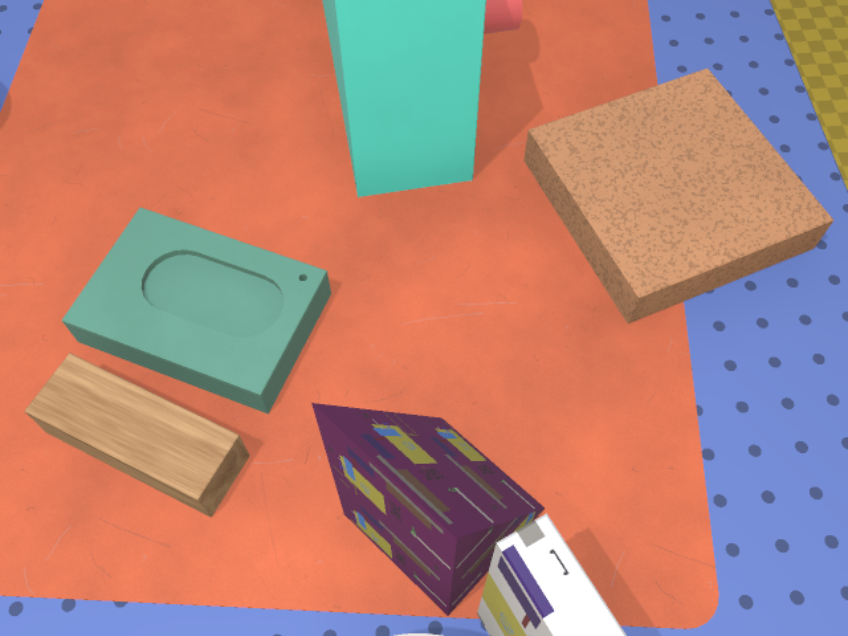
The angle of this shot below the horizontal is 61 degrees.
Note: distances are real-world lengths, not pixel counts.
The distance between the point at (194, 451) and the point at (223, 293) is 84 mm.
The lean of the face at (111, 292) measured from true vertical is 90 degrees.
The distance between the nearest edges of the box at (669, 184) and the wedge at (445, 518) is 100 mm.
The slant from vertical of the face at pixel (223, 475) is 0 degrees.
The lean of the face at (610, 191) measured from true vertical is 90 degrees.
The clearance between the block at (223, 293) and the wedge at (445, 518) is 61 mm.
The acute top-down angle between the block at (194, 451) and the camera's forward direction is 64 degrees.
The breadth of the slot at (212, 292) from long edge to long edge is 36 mm.
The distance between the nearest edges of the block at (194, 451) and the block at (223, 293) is 14 mm.
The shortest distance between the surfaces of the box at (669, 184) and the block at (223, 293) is 129 mm.
